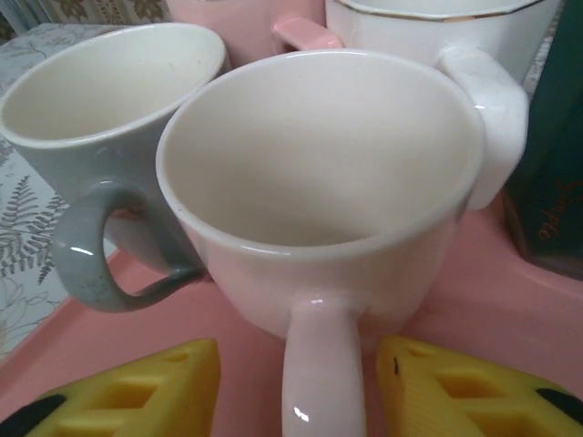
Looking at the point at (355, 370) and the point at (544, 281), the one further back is the point at (544, 281).
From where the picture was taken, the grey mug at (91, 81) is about 5.9 inches away.
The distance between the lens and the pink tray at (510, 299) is 6.2 inches.
